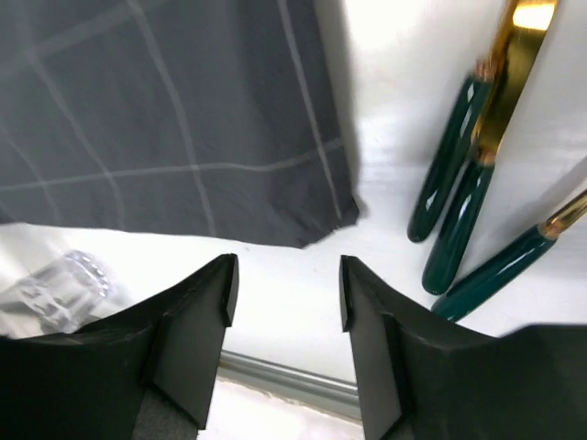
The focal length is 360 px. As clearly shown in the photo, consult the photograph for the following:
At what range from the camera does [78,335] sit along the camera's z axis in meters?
0.070

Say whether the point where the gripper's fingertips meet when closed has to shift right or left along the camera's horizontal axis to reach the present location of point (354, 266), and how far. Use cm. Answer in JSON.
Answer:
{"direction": "right", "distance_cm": 2.5}

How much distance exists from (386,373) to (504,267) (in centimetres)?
11.4

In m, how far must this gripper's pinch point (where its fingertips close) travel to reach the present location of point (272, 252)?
0.101

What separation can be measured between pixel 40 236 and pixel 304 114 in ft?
1.318

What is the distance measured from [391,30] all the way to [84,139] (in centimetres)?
22.6

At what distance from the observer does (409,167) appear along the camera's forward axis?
17.0 cm

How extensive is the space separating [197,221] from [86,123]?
102 millimetres

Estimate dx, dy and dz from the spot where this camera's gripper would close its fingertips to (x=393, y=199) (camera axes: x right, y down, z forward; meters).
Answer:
(0.053, -0.028, 0.035)

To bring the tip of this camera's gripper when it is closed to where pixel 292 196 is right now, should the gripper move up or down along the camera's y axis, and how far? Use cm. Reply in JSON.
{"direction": "up", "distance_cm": 3.0}

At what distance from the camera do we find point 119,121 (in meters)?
0.233

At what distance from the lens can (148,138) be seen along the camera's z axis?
231mm

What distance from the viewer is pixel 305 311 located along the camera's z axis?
10.65 inches

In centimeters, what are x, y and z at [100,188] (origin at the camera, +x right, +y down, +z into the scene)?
(-16.2, -2.3, 28.7)

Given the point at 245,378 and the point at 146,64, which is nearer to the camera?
the point at 146,64

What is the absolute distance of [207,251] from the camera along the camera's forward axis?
283 mm

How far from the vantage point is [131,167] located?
0.837 ft

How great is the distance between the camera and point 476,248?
0.581 ft

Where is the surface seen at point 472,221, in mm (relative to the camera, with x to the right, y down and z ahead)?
(78, 2, 163)

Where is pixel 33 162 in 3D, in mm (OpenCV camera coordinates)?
(-232, -47, 308)

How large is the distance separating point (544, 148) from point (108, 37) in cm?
22.5

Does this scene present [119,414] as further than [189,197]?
No

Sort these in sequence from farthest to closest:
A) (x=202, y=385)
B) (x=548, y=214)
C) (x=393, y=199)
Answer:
1. (x=393, y=199)
2. (x=548, y=214)
3. (x=202, y=385)

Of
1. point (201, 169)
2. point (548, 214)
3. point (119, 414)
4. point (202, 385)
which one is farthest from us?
point (201, 169)

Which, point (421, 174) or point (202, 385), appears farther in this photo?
point (421, 174)

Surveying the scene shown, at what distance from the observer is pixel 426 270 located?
192 millimetres

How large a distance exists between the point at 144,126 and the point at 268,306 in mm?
161
